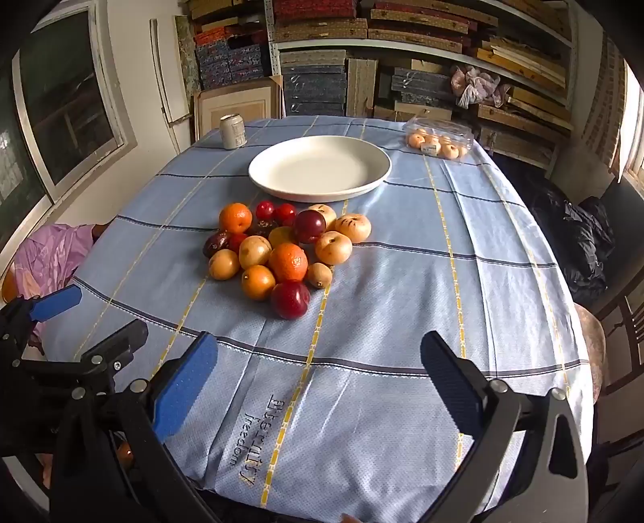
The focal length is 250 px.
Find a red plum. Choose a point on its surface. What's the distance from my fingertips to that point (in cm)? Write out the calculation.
Where the fingertips would meet: at (320, 332), depth ≈ 12.9 cm
Red plum: at (291, 300), depth ≈ 23.7 cm
Ahead = object depth − fingertip depth = 23.7 − 12.9 = 10.8 cm
Right of the fingertips ≈ -2.7 cm
Down from the fingertips ≈ -0.2 cm
Distance = √(ahead² + right² + down²) = √(10.8² + (-2.7)² + (-0.2)²) = 11.1 cm
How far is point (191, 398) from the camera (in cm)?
7.7
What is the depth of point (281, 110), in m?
1.308
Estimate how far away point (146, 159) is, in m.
1.153
